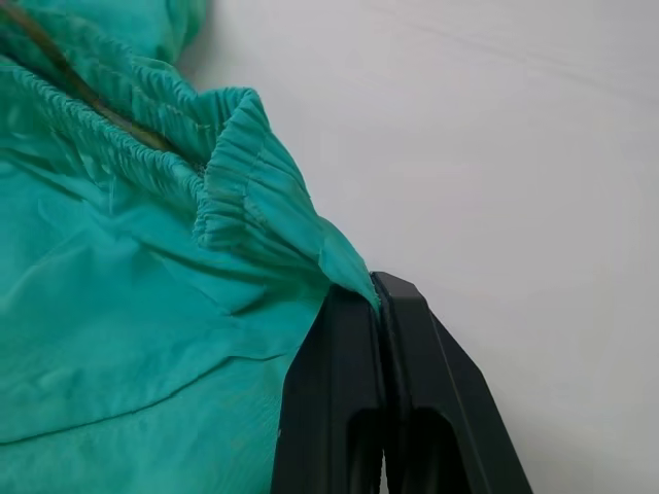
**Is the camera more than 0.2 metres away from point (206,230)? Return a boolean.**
False

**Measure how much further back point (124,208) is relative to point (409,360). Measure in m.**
0.062 metres

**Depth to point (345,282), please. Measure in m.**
0.077 metres

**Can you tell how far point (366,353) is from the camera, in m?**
0.065 metres

